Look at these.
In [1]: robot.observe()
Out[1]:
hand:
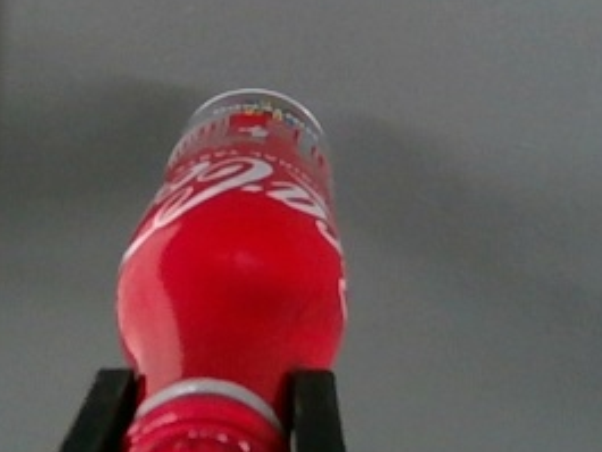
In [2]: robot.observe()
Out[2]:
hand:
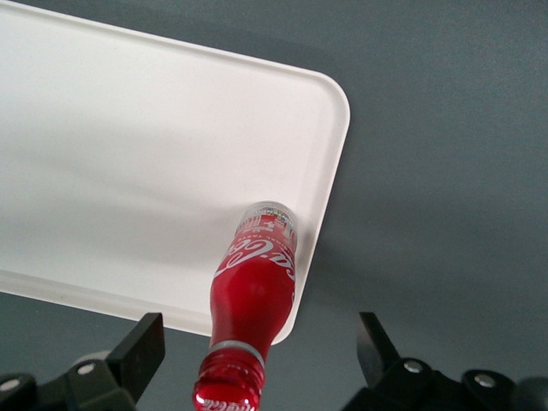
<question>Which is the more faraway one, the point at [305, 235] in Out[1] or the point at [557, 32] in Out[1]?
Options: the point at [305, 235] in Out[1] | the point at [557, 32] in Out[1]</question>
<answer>the point at [557, 32] in Out[1]</answer>
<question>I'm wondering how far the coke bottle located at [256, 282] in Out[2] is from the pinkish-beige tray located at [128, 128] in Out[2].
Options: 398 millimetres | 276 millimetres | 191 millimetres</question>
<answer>191 millimetres</answer>
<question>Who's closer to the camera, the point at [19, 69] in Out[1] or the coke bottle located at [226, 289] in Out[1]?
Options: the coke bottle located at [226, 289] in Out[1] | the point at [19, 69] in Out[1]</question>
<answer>the coke bottle located at [226, 289] in Out[1]</answer>
